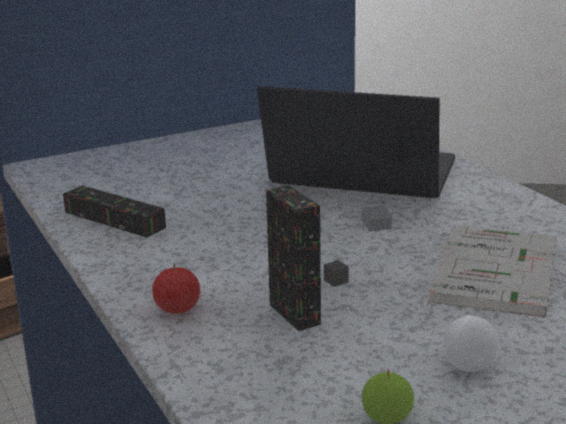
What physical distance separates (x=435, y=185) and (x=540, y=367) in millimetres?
555

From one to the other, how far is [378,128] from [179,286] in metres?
0.53

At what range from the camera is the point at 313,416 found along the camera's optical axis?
3.565 ft

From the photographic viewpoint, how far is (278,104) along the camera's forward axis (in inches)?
65.31

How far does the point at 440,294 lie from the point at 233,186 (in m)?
0.57

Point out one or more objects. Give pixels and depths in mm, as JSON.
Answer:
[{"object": "block", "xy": [377, 218], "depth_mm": 1552}, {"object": "book", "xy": [495, 270], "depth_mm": 1379}]

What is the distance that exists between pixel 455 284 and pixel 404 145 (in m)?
0.37

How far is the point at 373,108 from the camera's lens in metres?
1.60

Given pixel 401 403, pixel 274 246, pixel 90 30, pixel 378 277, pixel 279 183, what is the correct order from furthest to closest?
pixel 90 30 → pixel 279 183 → pixel 378 277 → pixel 274 246 → pixel 401 403

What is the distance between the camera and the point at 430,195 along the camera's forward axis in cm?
168.3

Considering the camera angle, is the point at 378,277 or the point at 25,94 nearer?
the point at 378,277

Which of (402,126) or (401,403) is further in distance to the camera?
(402,126)

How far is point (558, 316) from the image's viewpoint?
1.29 meters

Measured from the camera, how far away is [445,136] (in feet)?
13.64

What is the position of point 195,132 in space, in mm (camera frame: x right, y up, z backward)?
(-196, 179, -2068)

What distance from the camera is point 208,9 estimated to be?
199.1 centimetres

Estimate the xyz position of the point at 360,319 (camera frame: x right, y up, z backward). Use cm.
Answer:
(10.8, -15.0, -129.1)

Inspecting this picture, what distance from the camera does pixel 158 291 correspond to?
128.9 centimetres
